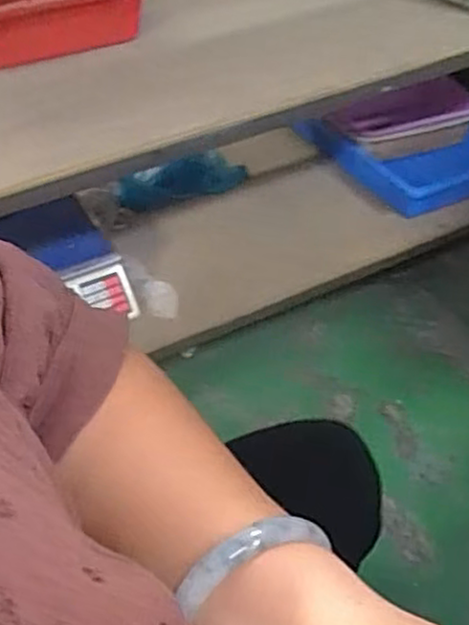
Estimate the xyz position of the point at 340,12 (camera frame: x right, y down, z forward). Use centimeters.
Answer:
(17.4, -49.9, 120.5)

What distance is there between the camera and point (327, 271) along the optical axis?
127.7cm

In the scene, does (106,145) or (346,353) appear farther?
(346,353)

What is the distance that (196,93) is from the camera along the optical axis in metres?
1.045

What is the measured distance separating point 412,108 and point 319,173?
0.790 ft

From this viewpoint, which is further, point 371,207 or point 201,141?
point 371,207

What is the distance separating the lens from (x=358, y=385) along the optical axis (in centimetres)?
135.2

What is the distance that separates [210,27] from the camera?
47.87 inches

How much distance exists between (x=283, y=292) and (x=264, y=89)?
0.371 metres

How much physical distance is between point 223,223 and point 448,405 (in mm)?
537

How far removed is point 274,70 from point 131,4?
0.252m

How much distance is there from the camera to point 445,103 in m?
1.501

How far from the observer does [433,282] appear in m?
1.578

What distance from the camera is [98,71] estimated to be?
3.566 ft

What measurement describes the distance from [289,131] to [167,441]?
134.5 centimetres

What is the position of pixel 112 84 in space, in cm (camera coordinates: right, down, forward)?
(-18.6, -34.5, 106.4)

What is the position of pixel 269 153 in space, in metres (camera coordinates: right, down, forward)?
(0.072, -0.340, 1.529)

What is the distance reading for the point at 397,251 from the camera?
130.3 centimetres

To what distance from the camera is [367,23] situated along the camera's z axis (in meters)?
1.173

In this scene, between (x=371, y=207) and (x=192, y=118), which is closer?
(x=192, y=118)

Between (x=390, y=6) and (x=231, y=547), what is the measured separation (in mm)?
1164
